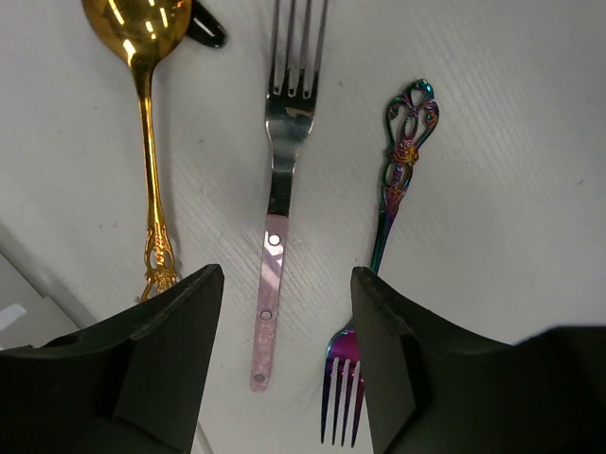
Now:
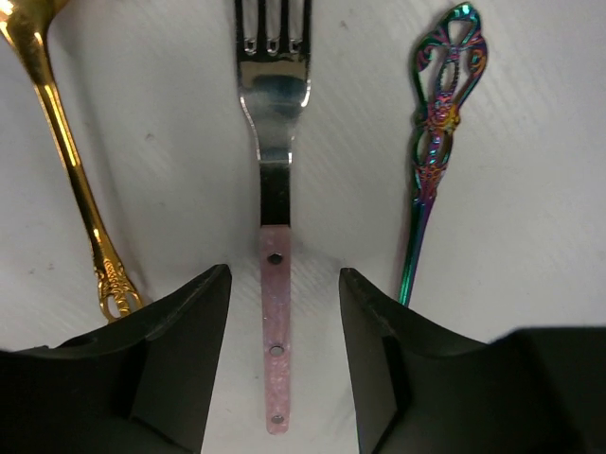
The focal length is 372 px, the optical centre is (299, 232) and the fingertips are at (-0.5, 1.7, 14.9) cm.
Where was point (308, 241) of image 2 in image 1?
[300, 231]
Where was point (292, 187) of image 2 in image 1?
[293, 189]
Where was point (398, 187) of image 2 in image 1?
[370, 200]
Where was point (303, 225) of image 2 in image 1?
[298, 219]
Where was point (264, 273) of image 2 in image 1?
[265, 251]
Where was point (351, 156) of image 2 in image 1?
[338, 173]
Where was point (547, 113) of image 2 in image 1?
[484, 160]
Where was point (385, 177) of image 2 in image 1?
[362, 191]
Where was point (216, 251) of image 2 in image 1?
[233, 229]
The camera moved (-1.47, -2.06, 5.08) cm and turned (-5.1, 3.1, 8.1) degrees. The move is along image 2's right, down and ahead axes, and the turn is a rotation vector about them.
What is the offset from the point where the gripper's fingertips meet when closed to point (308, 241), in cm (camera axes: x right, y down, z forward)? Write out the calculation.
Match in image 1: (300, 231)
Lens distortion: small
Without the rotation = (300, 231) rotated by (5.1, -3.1, -8.1) degrees = (277, 199)
Parallax in y = 199 - 241 = -42 px
Pixels from centre = 199 - 232 = -33 px
Depth = (focal length * move down - pixels from centre * move ahead) / parallax = (372 * (-2.06) - (-33) * 5.08) / (-42) = (-766.32 - (-167.64)) / (-42) = -598.68 / (-42) = 14.3 cm
Right of the camera = (x - centre x) * depth / focal length = (308 - 299) * 14.3 / 372 = 0.3 cm
Down from the camera = (y - centre y) * depth / focal length = (241 - 232) * 14.3 / 372 = 0.3 cm
Offset = (right, down, depth) - fingertips = (0.3, 0.3, 14.3) - (-0.5, 1.7, 14.9) = (0.8, -1.4, -0.6) cm
Would the fingertips close on that exact spot? maybe
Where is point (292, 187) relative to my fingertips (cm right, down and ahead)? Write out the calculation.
Match in image 1: (293, 189)
Lens distortion: small
Without the rotation = (293, 189) rotated by (5.1, -3.1, -8.1) degrees = (264, 158)
Parallax in y = 158 - 187 = -29 px
Pixels from centre = 158 - 232 = -74 px
Depth = (focal length * move down - pixels from centre * move ahead) / parallax = (372 * (-2.06) - (-74) * 5.08) / (-29) = (-766.32 - (-375.92)) / (-29) = -390.4 / (-29) = 13.5 cm
Right of the camera = (x - centre x) * depth / focal length = (292 - 299) * 13.5 / 372 = -0.3 cm
Down from the camera = (y - centre y) * depth / focal length = (187 - 232) * 13.5 / 372 = -1.6 cm
Offset = (right, down, depth) - fingertips = (-0.3, -1.6, 13.5) - (-0.5, 1.7, 14.9) = (0.2, -3.3, -1.4) cm
Would the fingertips close on that exact spot? no
